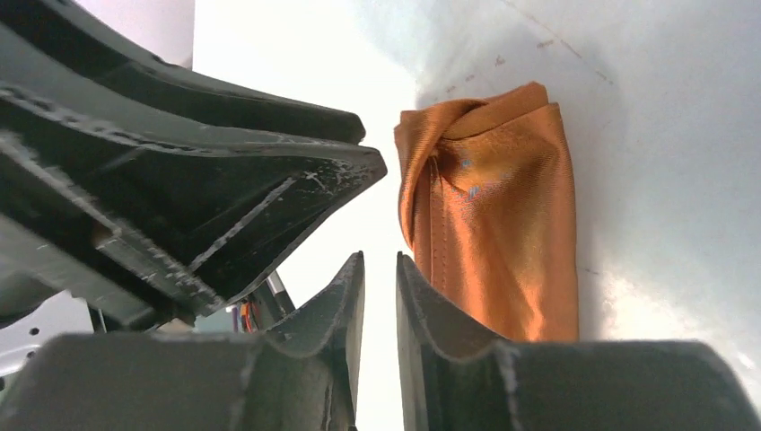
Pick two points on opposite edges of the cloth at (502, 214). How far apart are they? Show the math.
Real span: about 7.2 cm
Edge pixels: (400, 220), (574, 210)
Span in pixels = sqrt((574 - 400)^2 + (220 - 210)^2) = 174 px
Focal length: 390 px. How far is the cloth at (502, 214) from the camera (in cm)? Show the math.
Depth = focal length * real span / span in pixels = 390 * 7.2 / 174 = 16.1 cm
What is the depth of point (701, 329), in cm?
11.9
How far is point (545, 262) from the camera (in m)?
0.140
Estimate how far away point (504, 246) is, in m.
0.154
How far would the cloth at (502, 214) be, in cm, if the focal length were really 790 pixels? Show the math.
Depth = focal length * real span / span in pixels = 790 * 7.2 / 174 = 32.7 cm
